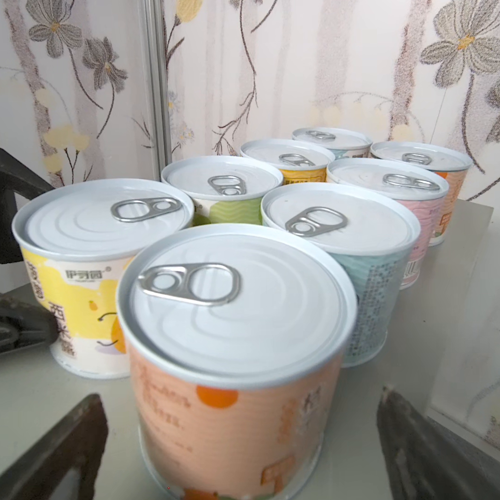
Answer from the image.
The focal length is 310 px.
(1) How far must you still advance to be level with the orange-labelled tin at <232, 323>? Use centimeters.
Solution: 0.8 cm.
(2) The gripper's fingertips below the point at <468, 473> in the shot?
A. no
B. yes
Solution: A. no
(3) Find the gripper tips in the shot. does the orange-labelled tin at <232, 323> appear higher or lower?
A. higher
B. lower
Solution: A. higher
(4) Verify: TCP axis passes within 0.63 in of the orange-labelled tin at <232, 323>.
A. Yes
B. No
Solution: B. No
